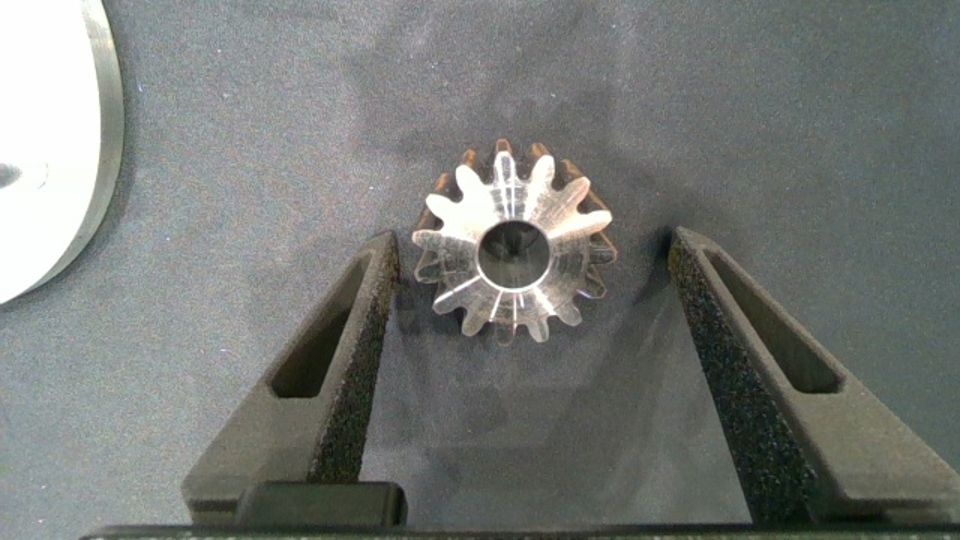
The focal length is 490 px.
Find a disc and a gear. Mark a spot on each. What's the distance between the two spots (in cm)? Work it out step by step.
Disc: at (62, 92), depth ≈ 10.3 cm
Gear: at (491, 270), depth ≈ 11.1 cm
Gap in the image plane ≈ 9.9 cm
Depth gap = 11.1 − 10.3 = 0.8 cm
Total distance = √(gap in the image plane² + depth gap²) = √(9.9² + 0.8²) = 9.9 cm
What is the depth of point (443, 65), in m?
0.107
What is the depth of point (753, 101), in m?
0.108
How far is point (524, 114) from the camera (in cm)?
11.0
